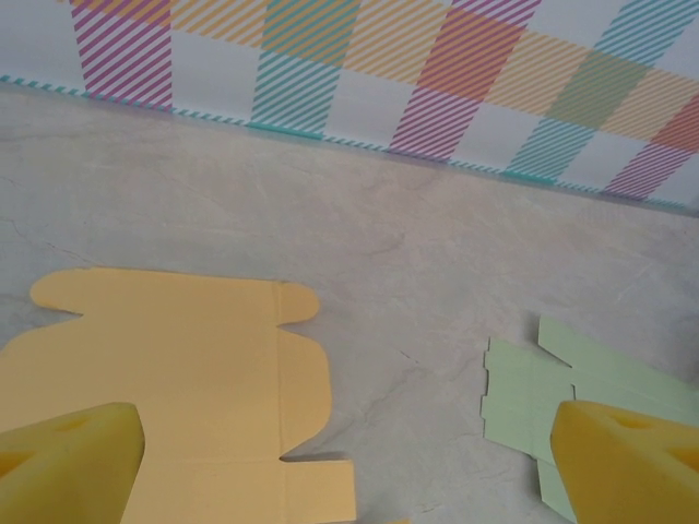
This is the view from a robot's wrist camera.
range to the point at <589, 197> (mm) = 637
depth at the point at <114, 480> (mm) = 83
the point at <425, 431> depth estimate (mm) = 324
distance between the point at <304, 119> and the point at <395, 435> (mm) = 363
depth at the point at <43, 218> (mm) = 341
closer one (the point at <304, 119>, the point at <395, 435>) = point at <395, 435>
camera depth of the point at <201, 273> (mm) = 352
